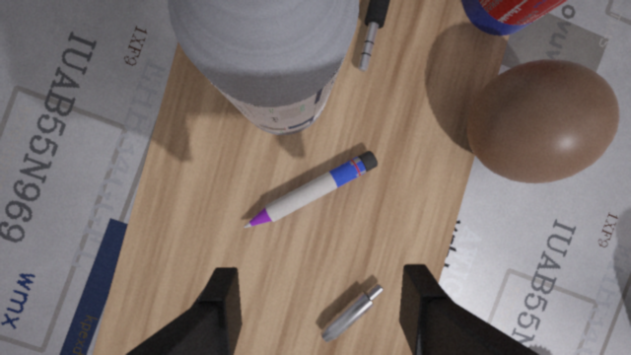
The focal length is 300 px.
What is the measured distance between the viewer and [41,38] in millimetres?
184

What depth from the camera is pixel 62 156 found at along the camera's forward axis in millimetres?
186

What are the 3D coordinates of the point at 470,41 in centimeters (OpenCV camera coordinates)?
(10.2, -8.9, 19.8)

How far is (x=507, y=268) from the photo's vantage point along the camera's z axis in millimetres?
205

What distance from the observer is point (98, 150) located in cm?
18.8

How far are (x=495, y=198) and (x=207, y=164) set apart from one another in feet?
0.629

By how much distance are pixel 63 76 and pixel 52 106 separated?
19mm

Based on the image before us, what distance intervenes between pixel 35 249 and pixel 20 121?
0.261 feet

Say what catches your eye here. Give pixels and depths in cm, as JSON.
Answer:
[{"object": "plug", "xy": [350, 314], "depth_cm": 18.7}, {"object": "ball", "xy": [542, 121], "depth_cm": 13.8}, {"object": "bottle", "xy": [268, 53], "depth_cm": 7.7}, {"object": "marker", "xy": [315, 188], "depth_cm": 18.3}]

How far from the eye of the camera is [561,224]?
8.12 inches

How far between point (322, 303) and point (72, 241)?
163 mm

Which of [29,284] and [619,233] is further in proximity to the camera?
[619,233]

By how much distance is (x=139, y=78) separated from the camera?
18.8 cm

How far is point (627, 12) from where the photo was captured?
205mm

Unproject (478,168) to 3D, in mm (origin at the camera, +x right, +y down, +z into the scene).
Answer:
(110, -6, 202)

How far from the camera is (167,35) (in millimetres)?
188

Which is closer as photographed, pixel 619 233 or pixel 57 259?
pixel 57 259
